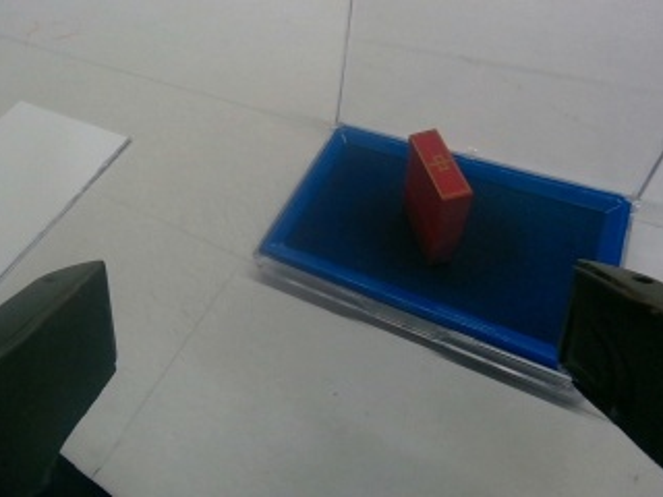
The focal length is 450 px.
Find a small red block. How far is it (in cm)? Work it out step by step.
Location: (438, 195)
Edges: (409, 143), (458, 241)
Apparent size = √((458 - 409)² + (241 - 143)²) = 110 px
Real size ≈ 4.0 cm
Distance = focal length × real size / apparent size = 450 × 4.0 / 110 = 16.4 cm
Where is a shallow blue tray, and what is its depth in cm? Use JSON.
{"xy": [353, 208], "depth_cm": 20.2}
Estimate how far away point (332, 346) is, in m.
0.185
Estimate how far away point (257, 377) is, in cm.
18.2
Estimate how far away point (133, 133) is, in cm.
27.5
